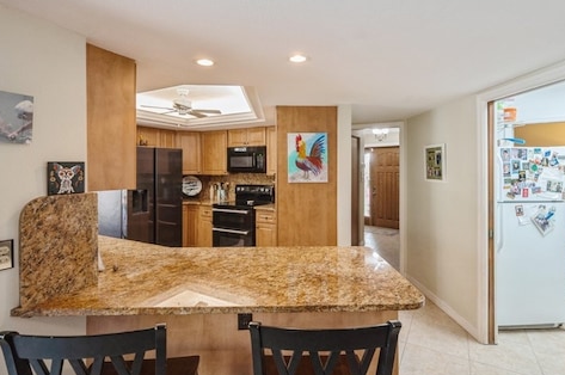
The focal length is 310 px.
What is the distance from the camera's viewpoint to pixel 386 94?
266 centimetres

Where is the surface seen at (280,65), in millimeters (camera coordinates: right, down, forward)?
(-14, -772, 1864)

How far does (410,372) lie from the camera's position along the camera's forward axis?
2.32 meters

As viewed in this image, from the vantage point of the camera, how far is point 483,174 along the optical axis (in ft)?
8.33

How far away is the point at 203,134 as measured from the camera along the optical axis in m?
5.30

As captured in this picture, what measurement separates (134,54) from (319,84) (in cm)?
130

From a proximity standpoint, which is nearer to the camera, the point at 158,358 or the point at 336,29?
the point at 158,358

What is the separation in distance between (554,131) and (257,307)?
518cm

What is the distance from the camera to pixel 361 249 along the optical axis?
2129 mm

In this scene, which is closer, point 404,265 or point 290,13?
point 290,13

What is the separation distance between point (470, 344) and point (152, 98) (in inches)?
166

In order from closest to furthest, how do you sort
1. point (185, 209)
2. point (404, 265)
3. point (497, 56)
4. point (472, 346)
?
point (497, 56) < point (472, 346) < point (404, 265) < point (185, 209)

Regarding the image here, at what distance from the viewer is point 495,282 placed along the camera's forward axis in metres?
2.60

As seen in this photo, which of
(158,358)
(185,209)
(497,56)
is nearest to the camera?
(158,358)

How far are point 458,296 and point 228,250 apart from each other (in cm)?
231

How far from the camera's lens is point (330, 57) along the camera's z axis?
1726 mm

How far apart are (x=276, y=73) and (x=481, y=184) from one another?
6.39 ft

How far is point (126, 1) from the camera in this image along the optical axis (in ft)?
3.65

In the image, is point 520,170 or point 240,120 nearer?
point 520,170

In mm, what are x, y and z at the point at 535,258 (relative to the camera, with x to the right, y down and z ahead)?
(2307, 637, 2792)

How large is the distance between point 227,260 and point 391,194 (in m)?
6.34

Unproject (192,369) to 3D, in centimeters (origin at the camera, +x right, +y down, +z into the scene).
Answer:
(-35, 72, 127)

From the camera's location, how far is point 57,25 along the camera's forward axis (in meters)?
1.30
